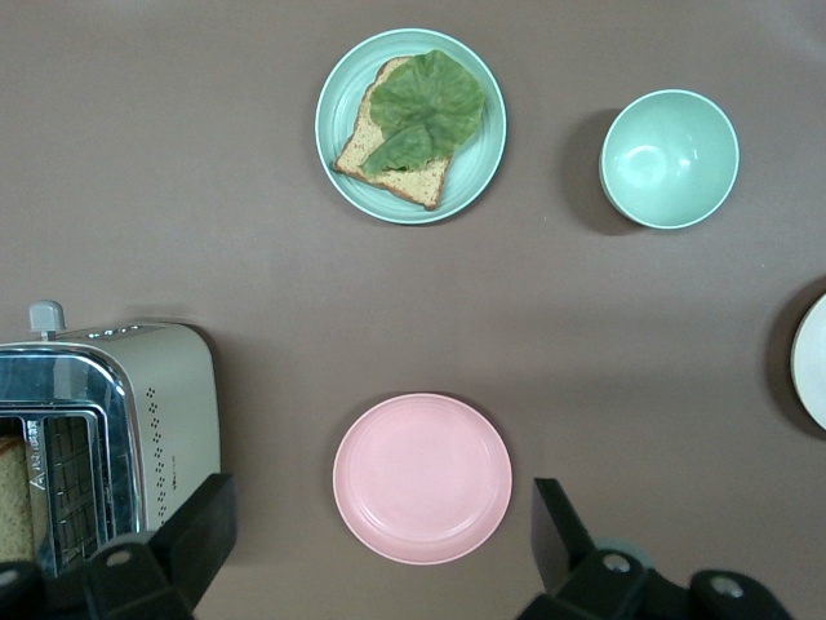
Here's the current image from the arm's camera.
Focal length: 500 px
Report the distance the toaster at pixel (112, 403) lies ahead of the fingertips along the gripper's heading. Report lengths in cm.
Approximately 22.4 centimetres
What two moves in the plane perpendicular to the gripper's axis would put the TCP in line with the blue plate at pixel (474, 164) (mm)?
Right by 71 millimetres, then up by 190 millimetres
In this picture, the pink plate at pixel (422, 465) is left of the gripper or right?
Right
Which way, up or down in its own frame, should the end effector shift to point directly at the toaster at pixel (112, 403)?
Down
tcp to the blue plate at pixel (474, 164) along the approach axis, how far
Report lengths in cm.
Approximately 38.6 centimetres
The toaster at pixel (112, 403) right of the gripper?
No
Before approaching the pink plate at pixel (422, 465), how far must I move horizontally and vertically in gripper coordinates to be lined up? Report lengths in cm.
Right by 1.6 centimetres, then down by 14.4 centimetres
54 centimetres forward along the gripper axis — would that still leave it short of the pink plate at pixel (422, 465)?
No
